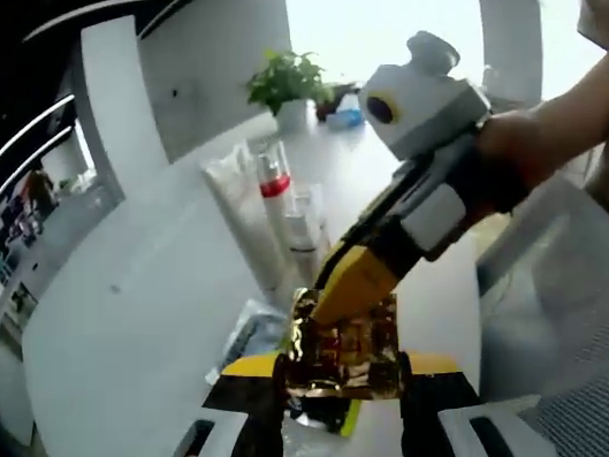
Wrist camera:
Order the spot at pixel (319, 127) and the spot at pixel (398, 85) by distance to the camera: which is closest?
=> spot at pixel (398, 85)
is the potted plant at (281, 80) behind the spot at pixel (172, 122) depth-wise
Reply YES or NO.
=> NO.
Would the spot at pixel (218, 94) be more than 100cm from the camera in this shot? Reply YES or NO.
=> YES.
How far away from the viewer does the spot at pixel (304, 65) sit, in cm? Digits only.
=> 82.6
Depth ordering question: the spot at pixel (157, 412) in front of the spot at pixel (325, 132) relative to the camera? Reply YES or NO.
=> YES.
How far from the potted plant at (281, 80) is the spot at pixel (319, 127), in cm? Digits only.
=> 25.1
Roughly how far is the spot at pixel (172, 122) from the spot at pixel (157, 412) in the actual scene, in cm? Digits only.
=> 326.4
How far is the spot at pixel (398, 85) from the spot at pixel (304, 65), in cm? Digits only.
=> 90.7
